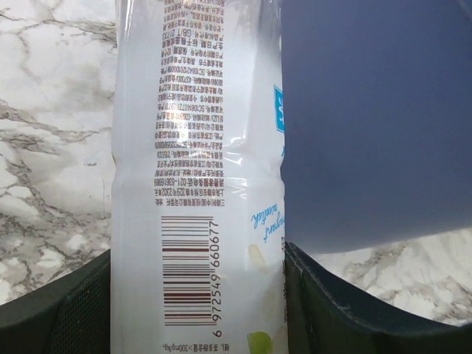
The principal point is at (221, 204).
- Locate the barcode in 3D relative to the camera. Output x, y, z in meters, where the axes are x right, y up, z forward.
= [-0.009, -0.018, 0.101]
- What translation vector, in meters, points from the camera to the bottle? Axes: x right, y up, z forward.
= [-0.006, -0.028, 0.100]
